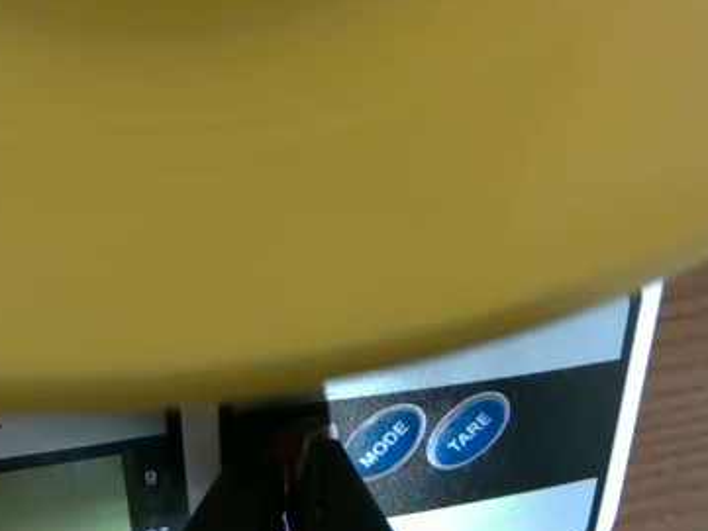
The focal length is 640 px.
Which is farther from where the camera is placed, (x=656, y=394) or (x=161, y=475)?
(x=656, y=394)

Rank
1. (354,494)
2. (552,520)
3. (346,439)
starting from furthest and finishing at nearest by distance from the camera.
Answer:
(552,520) > (346,439) > (354,494)

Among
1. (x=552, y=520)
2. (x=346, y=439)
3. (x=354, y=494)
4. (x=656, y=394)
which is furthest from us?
(x=656, y=394)

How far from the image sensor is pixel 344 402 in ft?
0.312

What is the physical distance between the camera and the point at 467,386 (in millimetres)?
101

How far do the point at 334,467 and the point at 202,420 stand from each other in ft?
0.066

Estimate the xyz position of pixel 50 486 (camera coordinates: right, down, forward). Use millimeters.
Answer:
(-42, 31, 84)

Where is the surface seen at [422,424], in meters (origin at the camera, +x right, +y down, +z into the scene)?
(0.010, 0.025, 0.101)

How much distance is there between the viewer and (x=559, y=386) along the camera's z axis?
0.107 meters

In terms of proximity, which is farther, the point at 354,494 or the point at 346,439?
the point at 346,439

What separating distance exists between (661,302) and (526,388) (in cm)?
4.9

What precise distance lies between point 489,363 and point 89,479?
0.201 ft

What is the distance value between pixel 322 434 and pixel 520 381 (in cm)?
3.3

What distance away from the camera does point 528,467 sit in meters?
0.111

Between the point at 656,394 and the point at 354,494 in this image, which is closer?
the point at 354,494

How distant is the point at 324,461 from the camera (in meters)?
0.085

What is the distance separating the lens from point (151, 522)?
92 millimetres

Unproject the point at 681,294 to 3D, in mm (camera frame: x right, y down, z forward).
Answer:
(67, 6, 138)

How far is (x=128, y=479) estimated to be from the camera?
8.8 cm

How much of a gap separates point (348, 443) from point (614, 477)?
5.3 centimetres

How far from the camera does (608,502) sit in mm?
122

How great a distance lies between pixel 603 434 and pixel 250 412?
0.062 metres

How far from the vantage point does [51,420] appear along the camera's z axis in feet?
0.266
